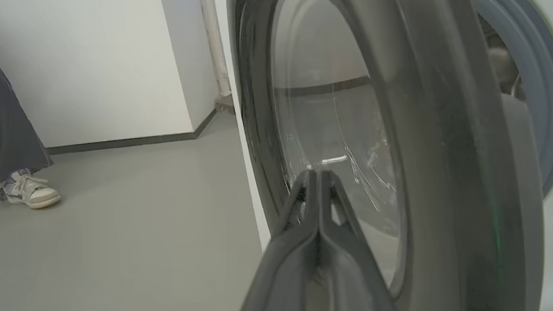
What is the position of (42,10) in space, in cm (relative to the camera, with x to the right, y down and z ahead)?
(-105.5, -65.6, 154.2)

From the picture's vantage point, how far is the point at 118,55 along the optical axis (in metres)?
1.571

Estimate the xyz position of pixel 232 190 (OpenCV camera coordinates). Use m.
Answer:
(-0.144, 0.119, 1.179)

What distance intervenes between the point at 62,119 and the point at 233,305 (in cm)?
148.0

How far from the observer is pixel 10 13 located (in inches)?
61.87

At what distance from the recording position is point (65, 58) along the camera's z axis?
63.81 inches

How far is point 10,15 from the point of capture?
1.577 meters

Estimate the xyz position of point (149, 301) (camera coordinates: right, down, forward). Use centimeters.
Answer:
(-27.2, 31.6, 78.4)

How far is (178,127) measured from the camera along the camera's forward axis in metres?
1.675

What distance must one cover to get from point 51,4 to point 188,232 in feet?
4.208

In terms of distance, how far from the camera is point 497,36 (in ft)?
0.819

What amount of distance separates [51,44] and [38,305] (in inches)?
49.47

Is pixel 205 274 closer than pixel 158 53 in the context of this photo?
Yes

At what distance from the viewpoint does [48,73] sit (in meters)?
1.665

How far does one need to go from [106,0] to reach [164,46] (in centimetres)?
30.7

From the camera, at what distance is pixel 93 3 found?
1.486 meters

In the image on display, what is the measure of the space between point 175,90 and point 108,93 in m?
0.338

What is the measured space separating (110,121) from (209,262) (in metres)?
1.147

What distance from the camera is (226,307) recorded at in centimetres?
73.2
